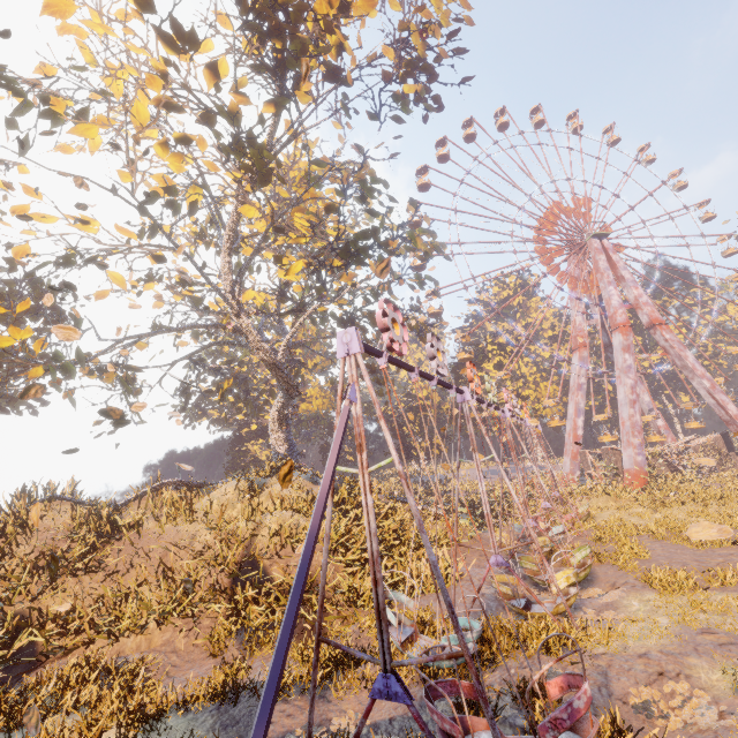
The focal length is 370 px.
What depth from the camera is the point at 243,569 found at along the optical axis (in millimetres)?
12602

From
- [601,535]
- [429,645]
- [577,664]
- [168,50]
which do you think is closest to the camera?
[577,664]

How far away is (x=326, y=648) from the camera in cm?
974

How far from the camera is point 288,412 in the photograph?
89.0ft

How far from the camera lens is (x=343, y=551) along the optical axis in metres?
13.2

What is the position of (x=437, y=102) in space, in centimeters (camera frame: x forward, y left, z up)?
(1836, -341, 1328)

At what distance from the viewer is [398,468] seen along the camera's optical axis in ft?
15.8

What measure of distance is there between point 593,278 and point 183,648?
155ft

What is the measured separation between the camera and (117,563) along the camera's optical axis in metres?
13.2

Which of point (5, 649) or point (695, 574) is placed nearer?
point (5, 649)

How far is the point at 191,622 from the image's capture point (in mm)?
11359

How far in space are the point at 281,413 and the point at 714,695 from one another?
2221 centimetres

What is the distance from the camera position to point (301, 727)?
21.9 feet

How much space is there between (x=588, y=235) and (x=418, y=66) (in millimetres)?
36609

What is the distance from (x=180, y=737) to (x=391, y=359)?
7.30 m

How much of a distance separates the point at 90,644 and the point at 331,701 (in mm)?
8401

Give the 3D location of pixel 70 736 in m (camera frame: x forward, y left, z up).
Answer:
(6.62, 5.35, -6.59)

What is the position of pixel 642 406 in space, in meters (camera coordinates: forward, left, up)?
(42.66, -31.66, -4.33)

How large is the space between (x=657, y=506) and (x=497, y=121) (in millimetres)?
48001

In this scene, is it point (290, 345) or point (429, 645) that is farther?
point (290, 345)

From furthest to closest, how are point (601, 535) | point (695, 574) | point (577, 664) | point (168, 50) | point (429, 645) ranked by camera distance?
point (601, 535) > point (168, 50) > point (695, 574) > point (429, 645) > point (577, 664)

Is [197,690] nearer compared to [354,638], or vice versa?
[197,690]

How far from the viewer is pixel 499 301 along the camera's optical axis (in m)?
75.6
